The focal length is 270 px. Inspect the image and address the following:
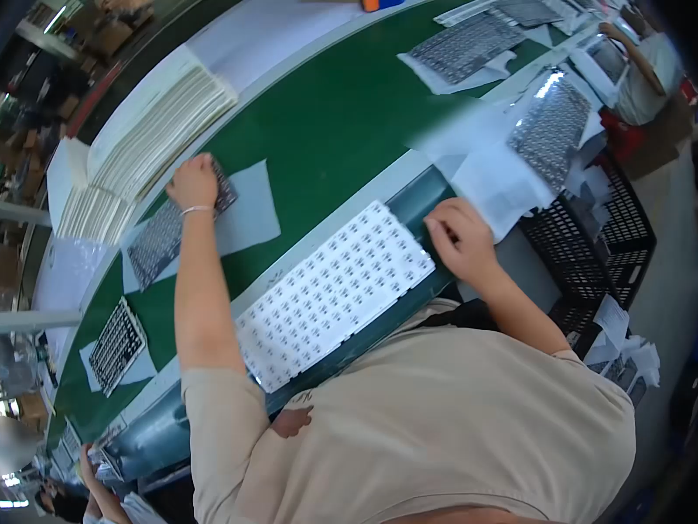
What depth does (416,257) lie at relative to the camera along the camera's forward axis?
1.163 ft

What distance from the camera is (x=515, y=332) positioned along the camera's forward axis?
32.9 centimetres

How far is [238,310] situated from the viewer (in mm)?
393

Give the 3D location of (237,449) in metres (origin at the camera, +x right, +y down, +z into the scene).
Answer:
(-0.100, 0.175, 0.187)

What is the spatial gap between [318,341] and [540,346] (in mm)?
349

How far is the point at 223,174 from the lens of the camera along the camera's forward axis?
16.97 inches

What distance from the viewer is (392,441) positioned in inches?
6.98

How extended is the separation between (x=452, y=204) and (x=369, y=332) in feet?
0.691

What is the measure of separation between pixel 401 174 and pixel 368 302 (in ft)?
0.644

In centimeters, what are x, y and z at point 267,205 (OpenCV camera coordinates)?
(-12.6, -8.9, 39.9)

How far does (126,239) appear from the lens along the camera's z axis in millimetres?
456

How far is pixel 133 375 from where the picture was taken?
429mm

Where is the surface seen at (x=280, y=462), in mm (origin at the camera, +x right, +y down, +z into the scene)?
(-57, 180, 184)

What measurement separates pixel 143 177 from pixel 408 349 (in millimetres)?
573

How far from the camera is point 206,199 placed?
1.305 ft

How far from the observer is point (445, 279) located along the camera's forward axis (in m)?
0.367

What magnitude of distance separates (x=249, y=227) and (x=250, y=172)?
0.099 m

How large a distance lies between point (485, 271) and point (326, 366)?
0.264m
